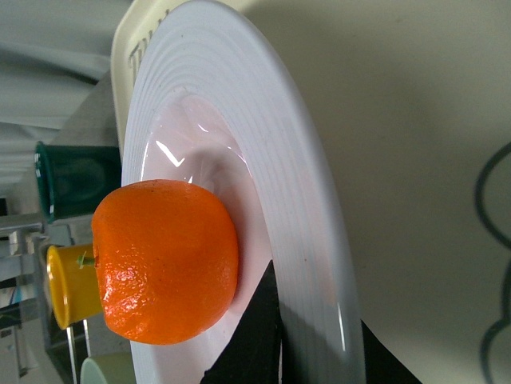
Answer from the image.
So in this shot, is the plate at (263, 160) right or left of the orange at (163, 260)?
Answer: right
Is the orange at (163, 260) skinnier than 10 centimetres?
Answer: Yes
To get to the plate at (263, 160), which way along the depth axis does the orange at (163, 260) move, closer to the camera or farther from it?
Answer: closer
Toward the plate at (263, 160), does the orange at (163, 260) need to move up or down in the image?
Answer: up
